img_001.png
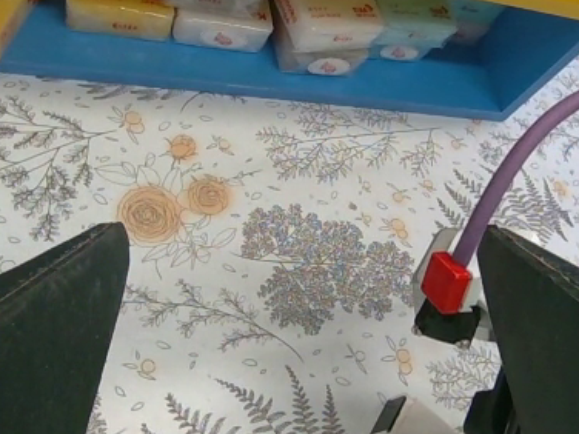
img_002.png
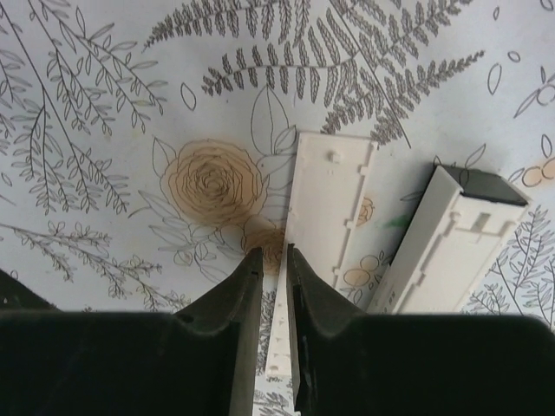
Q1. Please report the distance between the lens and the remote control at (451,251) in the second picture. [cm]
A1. Depth: 12.5 cm.

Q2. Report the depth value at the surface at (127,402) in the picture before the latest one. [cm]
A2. It's about 33.1 cm away.

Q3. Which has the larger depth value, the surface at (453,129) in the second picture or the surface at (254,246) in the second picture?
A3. The surface at (254,246) in the second picture is more distant.

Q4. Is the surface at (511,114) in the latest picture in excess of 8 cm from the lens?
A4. yes

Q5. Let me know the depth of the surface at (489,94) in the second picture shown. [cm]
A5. Roughly 11.8 cm.

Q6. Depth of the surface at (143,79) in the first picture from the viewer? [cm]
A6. The camera is 41.3 cm from the surface at (143,79) in the first picture.

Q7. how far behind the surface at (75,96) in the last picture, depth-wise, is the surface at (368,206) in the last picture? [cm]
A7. Roughly 2.3 cm.

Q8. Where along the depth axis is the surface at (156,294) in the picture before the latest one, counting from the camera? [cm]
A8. The camera is 36.1 cm from the surface at (156,294) in the picture before the latest one.

